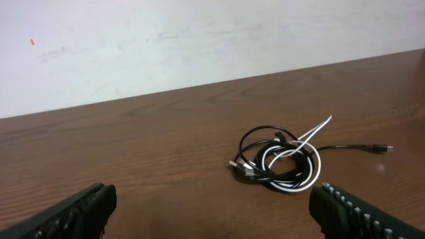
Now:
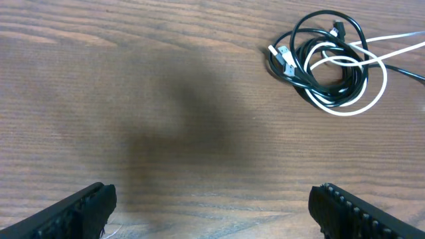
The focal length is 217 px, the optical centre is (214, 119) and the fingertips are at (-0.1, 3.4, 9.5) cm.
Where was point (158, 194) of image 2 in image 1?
out of view
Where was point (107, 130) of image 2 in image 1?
out of view
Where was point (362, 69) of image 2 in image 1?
[303, 153]
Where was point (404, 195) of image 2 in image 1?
out of view
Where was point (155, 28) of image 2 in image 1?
[146, 177]
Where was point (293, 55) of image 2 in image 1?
[247, 161]
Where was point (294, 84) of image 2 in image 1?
[259, 181]
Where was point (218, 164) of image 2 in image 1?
out of view
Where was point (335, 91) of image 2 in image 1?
[292, 176]
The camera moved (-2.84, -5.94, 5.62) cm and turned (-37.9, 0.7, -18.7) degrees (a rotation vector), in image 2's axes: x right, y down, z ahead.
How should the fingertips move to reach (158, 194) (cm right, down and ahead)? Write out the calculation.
Match in image 1: out of view, so can't triangulate
Depth by eye ~ 19.5 cm
Right of the camera = (x - centre x) * depth / focal length = (158 - 214) * 19.5 / 217 = -5.0 cm
Down from the camera = (y - centre y) * depth / focal length = (194 - 119) * 19.5 / 217 = 6.7 cm
Offset = (right, down, depth) - fingertips = (-5.0, 6.7, 19.5) - (-0.1, 3.4, 9.5) = (-4.9, 3.3, 10.0) cm
Between the fingers? no
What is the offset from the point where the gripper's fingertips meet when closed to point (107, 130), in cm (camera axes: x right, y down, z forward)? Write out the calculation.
Match in image 1: out of view, so can't triangulate
Depth by eye ~ 20.6 cm
Right of the camera = (x - centre x) * depth / focal length = (107 - 214) * 20.6 / 217 = -10.2 cm
Down from the camera = (y - centre y) * depth / focal length = (130 - 119) * 20.6 / 217 = 1.0 cm
Offset = (right, down, depth) - fingertips = (-10.2, 1.0, 20.6) - (-0.1, 3.4, 9.5) = (-10.1, -2.4, 11.1) cm
Between the fingers? no
